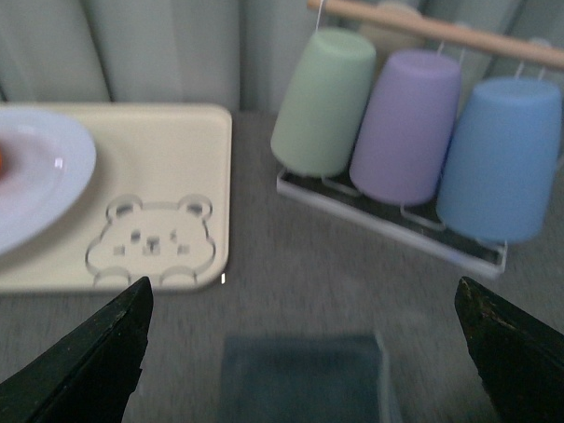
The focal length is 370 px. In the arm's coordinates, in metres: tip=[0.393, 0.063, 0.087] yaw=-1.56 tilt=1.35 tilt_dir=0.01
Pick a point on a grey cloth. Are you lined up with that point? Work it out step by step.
Grey cloth: at (303, 381)
Spot straight below the gripper: below the image
Gap right in the image: about 0.017 m
Gap up in the image: about 0.046 m
Image right, in the arm's axes = (cos(yaw), sin(yaw)) = (cos(-1.56), sin(-1.56)) = (0.011, -1.000)
Image up, in the arm's axes = (-sin(yaw), cos(yaw)) = (1.000, 0.011)
Move = gap right * image right + gap up * image up = 0.017 * (0.011, -1.000) + 0.046 * (1.000, 0.011) = (0.046, -0.016) m
New position = tip + move = (0.393, 0.063) + (0.046, -0.016) = (0.439, 0.047) m
Length of the move = sqrt(0.046^2 + (-0.016)^2) = 0.049 m
Lined up (within 0.02 m)? 0.049 >= 0.02, so no
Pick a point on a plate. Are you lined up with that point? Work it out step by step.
Plate: at (33, 182)
Spot straight below the gripper: below the image
Gap right in the image: about -0.259 m
Gap up in the image: about 0.246 m
Image right, in the arm's axes = (cos(yaw), sin(yaw)) = (cos(-1.56), sin(-1.56)) = (0.011, -1.000)
Image up, in the arm's axes = (-sin(yaw), cos(yaw)) = (1.000, 0.011)
Move = gap right * image right + gap up * image up = -0.259 * (0.011, -1.000) + 0.246 * (1.000, 0.011) = (0.243, 0.262) m
New position = tip + move = (0.393, 0.063) + (0.243, 0.262) = (0.636, 0.325) m
Length of the move = sqrt(0.243^2 + 0.262^2) = 0.357 m
Lined up (within 0.02 m)? 0.357 >= 0.02, so no
